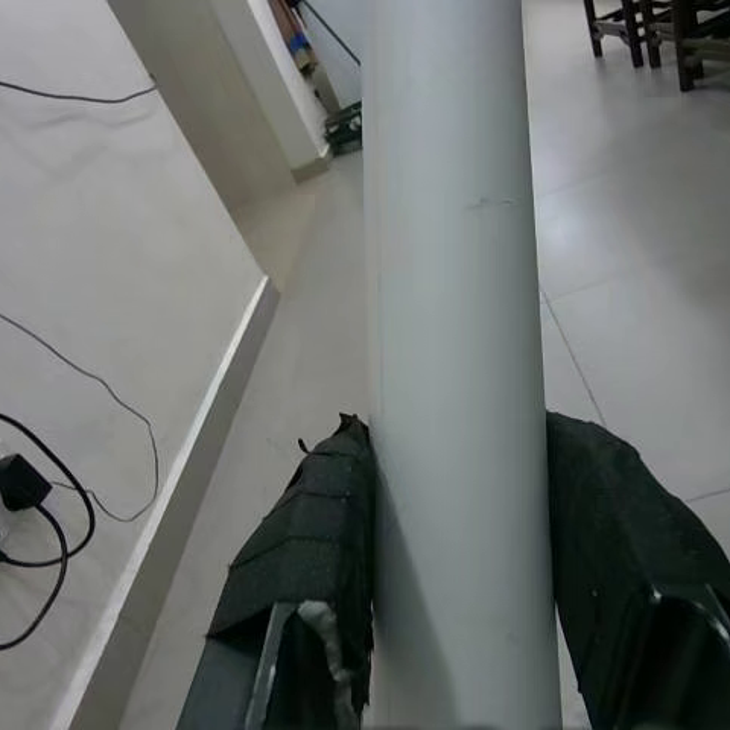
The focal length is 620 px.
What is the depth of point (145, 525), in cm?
90.2
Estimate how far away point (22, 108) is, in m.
0.907
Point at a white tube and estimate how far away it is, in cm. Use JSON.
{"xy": [464, 612], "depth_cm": 7.9}
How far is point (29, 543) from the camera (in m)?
0.708
